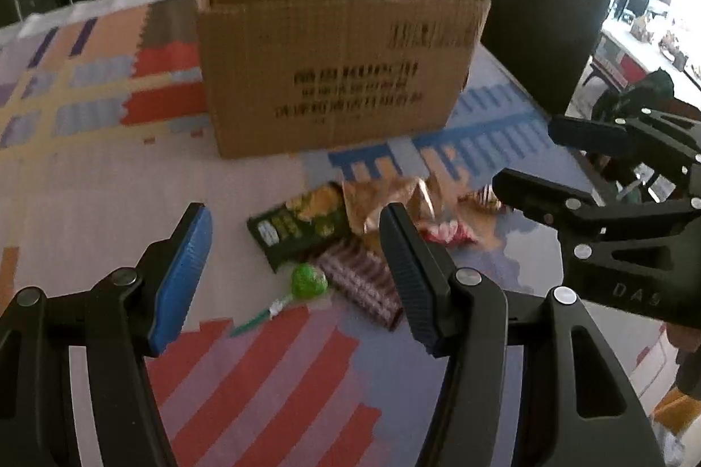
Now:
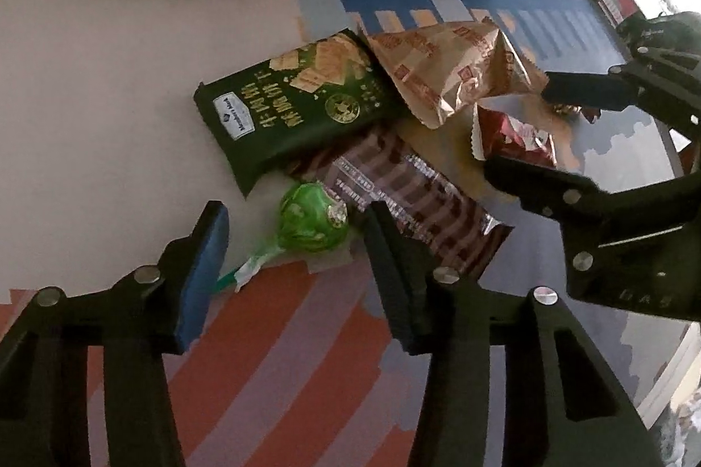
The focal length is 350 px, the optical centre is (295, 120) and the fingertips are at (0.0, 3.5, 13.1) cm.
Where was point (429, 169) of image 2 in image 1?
[375, 256]
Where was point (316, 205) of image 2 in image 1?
[309, 274]
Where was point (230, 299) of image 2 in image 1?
[266, 324]
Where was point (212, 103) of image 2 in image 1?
[256, 227]
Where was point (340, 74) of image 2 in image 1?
[324, 209]
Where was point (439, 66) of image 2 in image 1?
[375, 203]
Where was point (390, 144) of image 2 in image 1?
[352, 244]
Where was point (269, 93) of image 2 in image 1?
[286, 221]
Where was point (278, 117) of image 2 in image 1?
[291, 234]
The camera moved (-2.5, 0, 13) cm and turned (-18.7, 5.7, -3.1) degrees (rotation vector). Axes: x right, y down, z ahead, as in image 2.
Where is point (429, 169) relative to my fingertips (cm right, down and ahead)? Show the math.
Same point in image 1: (375, 256)
Lens distortion: small
With the camera's turn undone = (375, 256) rotated by (18.7, -5.7, 3.1) degrees = (331, 137)
Shift in x = 331 − 429 = -98 px
Pixels from centre = 331 − 295 = 36 px
Depth = (focal length × move right − pixels from centre × move ahead) ÷ shift = (350 × (-2.5) − 36 × 13) ÷ (-98) = (-875 − 468) ÷ (-98) = -1343 ÷ (-98) = 13.7 cm
Right of the camera ≈ 5.6 cm
Down from the camera ≈ 2.0 cm
From the fingertips = (right, down, depth) − fingertips = (5.6, 2.0, 13.7) − (0.0, 3.5, 13.1) = (5.6, -1.5, 0.6) cm
Would closing now pinch that exact spot? no
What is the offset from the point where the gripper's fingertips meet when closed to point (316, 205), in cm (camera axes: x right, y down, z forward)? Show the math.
Same point in image 1: (309, 274)
Lens distortion: too large to triangulate
Depth ≈ 11.2 cm
Right of the camera = (x − centre x) × depth ÷ focal length = (316 − 295) × 11.2 ÷ 350 = 0.7 cm
Down from the camera = (y − centre y) × depth ÷ focal length = (205 − 120) × 11.2 ÷ 350 = 2.7 cm
From the fingertips = (right, down, depth) − fingertips = (0.7, 2.7, 11.2) − (0.0, 3.5, 13.1) = (0.7, -0.8, -1.9) cm
Would closing now pinch that exact spot? maybe
